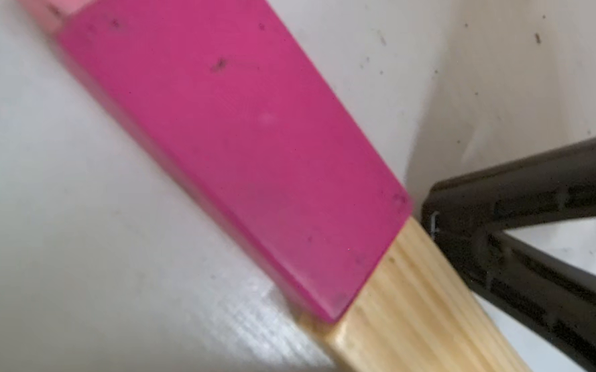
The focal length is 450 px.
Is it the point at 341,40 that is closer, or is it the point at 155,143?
the point at 155,143

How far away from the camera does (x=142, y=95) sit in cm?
6.9

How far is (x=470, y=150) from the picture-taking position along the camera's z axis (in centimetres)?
11.4

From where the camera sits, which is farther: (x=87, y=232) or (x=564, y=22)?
(x=564, y=22)

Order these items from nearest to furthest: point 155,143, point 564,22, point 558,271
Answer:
point 155,143, point 558,271, point 564,22

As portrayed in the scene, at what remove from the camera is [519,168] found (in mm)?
90

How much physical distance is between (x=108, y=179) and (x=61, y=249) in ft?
0.04

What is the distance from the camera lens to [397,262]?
9.0cm

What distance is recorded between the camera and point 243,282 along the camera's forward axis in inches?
3.48

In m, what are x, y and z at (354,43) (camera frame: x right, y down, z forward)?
(0.013, -0.029, 0.097)

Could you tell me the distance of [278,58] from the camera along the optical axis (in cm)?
7.9

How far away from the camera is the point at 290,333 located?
92 millimetres

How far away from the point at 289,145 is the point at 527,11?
92 millimetres

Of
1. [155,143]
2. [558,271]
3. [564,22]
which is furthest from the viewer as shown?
[564,22]

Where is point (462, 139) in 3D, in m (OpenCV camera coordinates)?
(0.044, -0.012, 0.112)

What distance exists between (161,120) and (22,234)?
1.01 inches

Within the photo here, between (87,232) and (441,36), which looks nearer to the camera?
(87,232)

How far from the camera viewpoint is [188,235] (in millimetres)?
84

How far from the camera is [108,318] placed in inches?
3.09

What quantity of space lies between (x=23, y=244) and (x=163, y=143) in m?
0.03

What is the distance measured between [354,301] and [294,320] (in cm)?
1.4

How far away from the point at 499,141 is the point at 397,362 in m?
0.07

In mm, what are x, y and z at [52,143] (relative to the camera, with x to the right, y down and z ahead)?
(-37, -6, 75)
